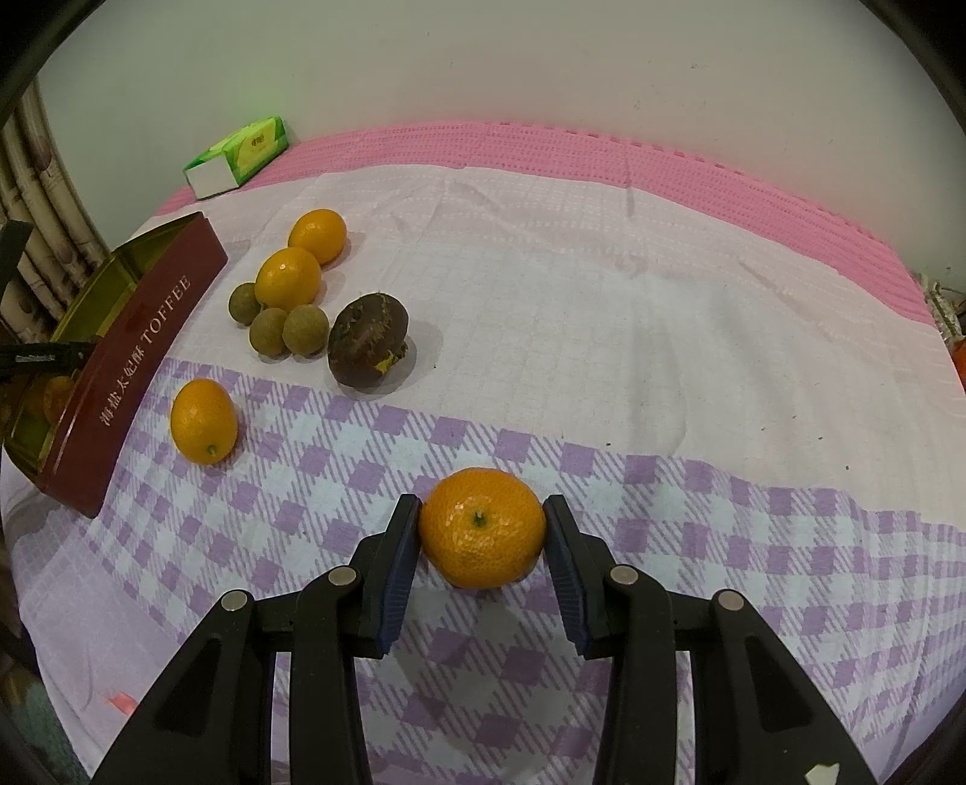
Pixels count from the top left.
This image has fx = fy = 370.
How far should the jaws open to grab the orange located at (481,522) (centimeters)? 3.7 centimeters
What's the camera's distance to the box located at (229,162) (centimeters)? 30.4 centimeters
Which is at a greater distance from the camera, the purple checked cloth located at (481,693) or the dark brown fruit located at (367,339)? the dark brown fruit
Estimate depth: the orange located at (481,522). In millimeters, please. 99 millimeters
